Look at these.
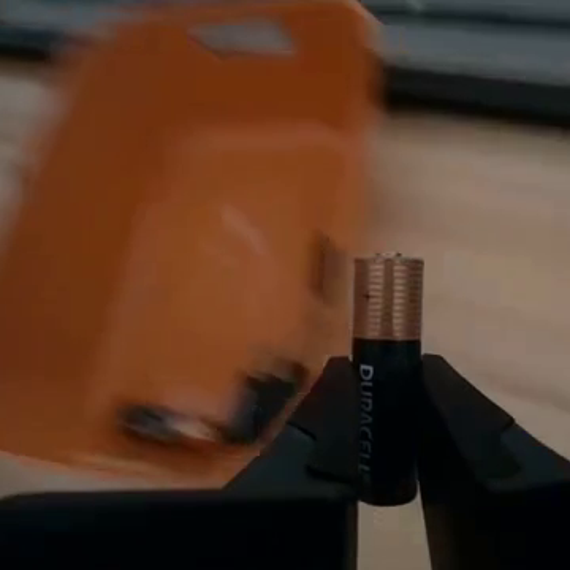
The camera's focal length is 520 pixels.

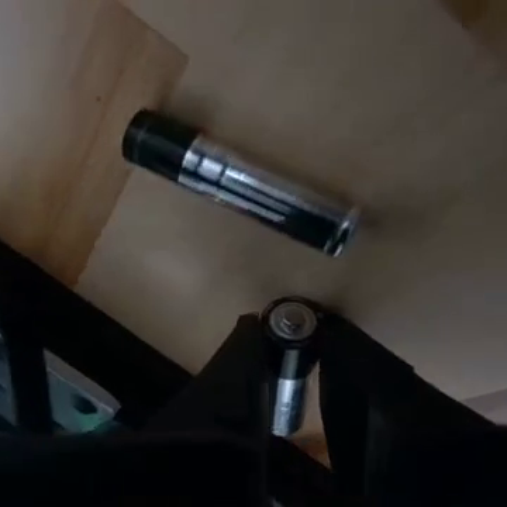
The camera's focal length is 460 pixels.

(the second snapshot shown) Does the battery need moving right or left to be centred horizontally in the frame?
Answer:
right
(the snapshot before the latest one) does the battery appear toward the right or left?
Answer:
right
